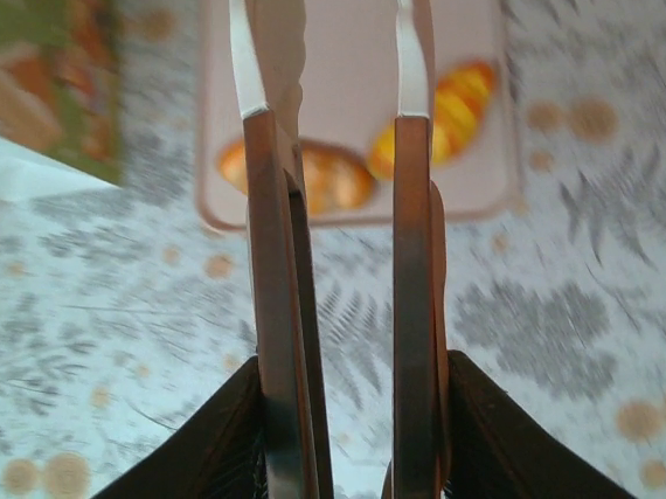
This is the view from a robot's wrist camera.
Q1. lateral offset of the tray at (338, 77) from the gripper fingers in centimetres? No need to be exact. Tell me briefly.
A1. About 1 centimeter to the left, I think.

Q2. Please say if the yellow-orange croissant at (465, 90) is on the left or right of the tool. Answer in a sentence.
A2. I'm going with right.

Q3. how far in front of the tool tip is the yellow-orange croissant at (465, 90), along the approach
Answer in centimetres. No need to be exact. Tell me briefly.
A3. Still 29 centimeters.

